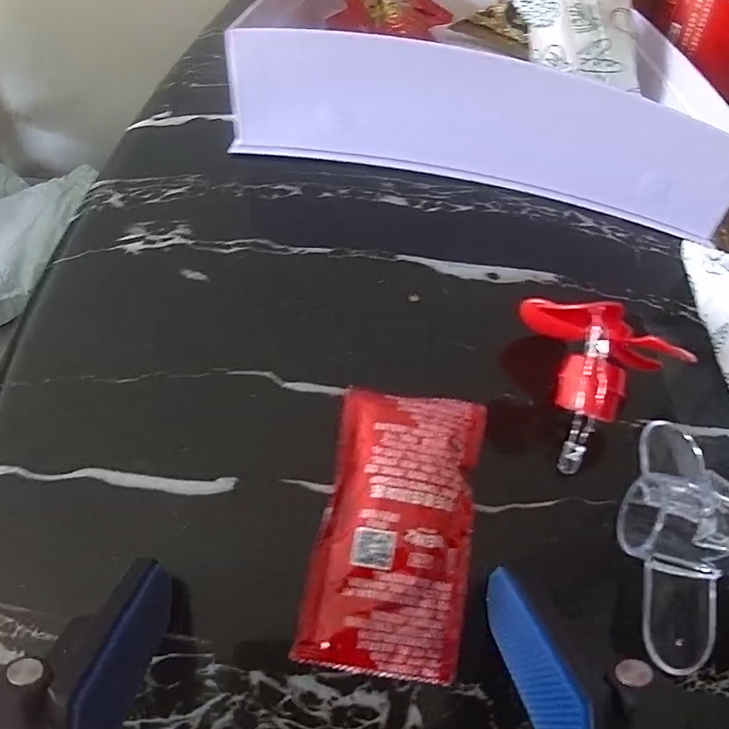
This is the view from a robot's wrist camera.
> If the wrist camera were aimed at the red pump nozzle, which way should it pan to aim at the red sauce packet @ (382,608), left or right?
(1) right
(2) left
(2)
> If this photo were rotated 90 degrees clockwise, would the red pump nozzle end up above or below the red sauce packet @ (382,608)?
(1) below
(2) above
(1)
